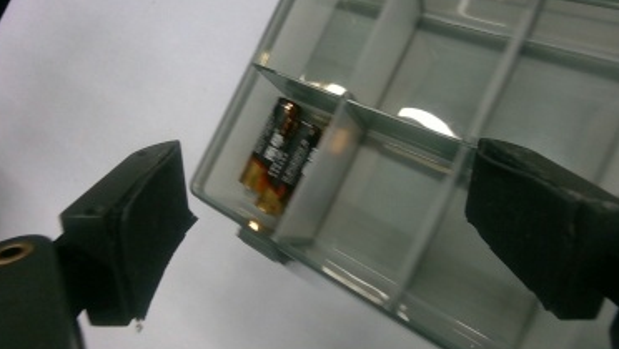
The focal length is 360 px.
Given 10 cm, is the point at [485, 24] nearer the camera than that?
No
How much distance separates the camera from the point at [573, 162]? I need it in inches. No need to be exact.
6 in
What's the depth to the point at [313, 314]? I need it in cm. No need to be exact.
18 cm
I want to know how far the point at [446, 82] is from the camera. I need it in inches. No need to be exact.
7 in
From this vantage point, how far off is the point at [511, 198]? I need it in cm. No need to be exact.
8 cm
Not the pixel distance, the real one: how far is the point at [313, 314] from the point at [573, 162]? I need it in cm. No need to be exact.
13 cm
